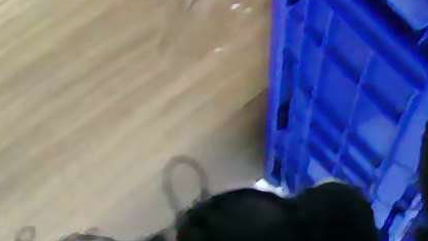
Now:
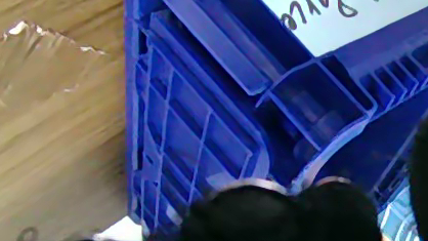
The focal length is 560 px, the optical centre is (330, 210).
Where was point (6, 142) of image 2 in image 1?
[163, 104]
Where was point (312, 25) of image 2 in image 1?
out of view
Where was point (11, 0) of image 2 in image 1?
out of view
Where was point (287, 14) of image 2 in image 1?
out of view
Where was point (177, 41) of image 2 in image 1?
out of view
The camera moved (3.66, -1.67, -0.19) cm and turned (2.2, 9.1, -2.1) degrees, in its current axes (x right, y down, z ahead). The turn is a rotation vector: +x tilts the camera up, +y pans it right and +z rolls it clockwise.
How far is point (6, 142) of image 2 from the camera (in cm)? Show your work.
In image 1: (163, 104)
Lens distortion: small
With the camera's turn undone = (163, 104) rotated by (-2.2, -9.1, 2.1) degrees = (66, 112)
Shift in x = 66 - 6 = 60 px
Pixels from centre = 66 - 330 = -264 px
Depth = (focal length * move right - pixels from centre * move ahead) / shift = (560 * 3.66 - (-264) * (-0.19)) / 60 = (2049.6 - 50.16) / 60 = 1999.44 / 60 = 33.3 cm
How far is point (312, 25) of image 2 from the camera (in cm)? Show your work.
In image 1: out of view, so can't triangulate
Depth ~ 29.6 cm
